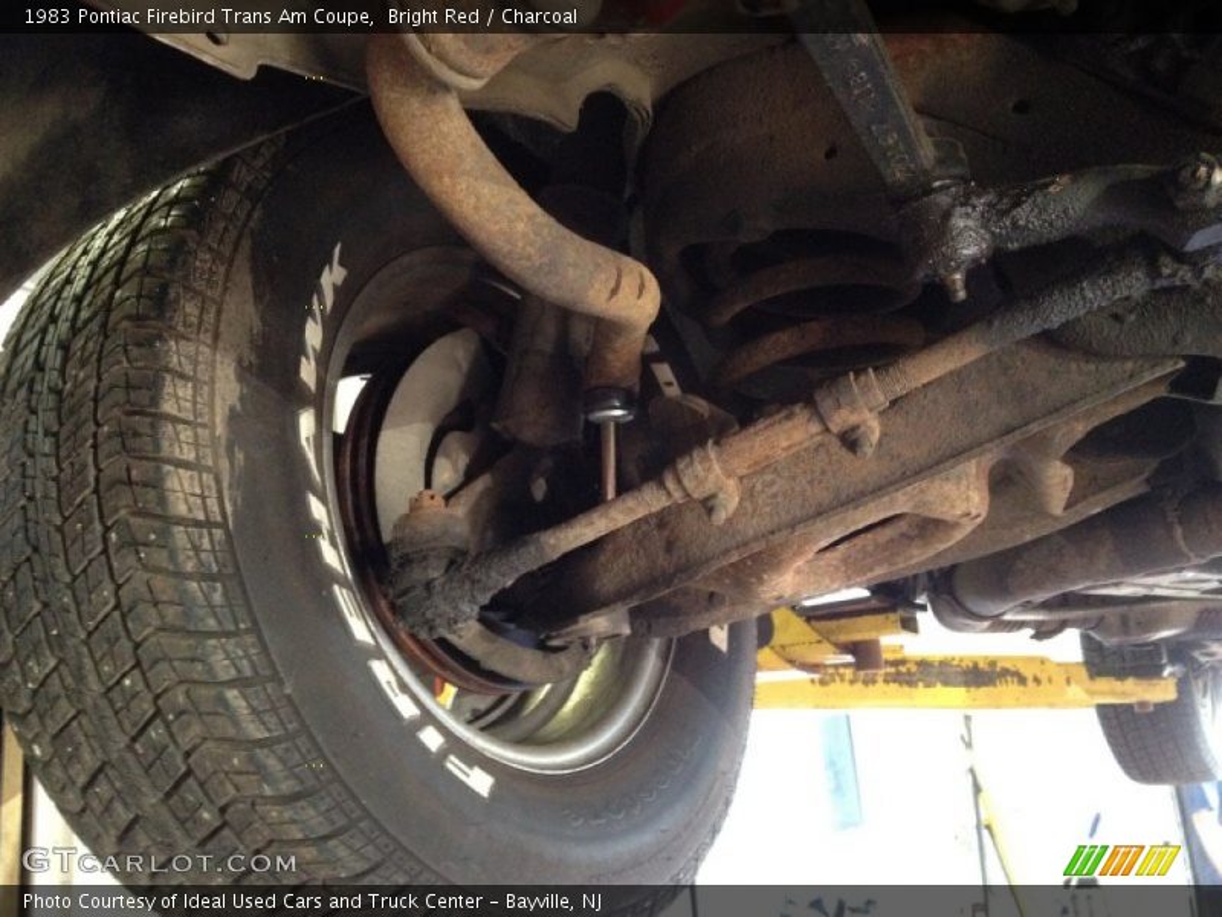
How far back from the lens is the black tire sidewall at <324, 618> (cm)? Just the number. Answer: 101.2
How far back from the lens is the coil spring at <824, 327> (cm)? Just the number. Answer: 115.2
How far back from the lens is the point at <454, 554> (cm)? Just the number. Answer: 110.4
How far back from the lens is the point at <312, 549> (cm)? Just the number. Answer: 102.0
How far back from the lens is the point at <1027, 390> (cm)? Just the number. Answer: 106.8
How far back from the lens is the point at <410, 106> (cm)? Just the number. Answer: 89.4
